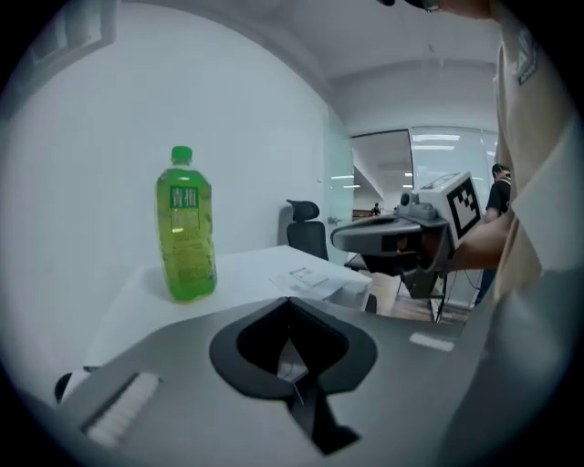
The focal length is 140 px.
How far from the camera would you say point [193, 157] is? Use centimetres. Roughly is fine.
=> About 50 centimetres
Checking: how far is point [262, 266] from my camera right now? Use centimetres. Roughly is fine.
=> About 29 centimetres
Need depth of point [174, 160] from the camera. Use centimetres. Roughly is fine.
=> About 14 centimetres
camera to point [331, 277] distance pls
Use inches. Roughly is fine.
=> About 10 inches
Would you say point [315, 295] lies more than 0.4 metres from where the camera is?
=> No
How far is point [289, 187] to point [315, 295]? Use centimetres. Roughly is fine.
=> About 93 centimetres
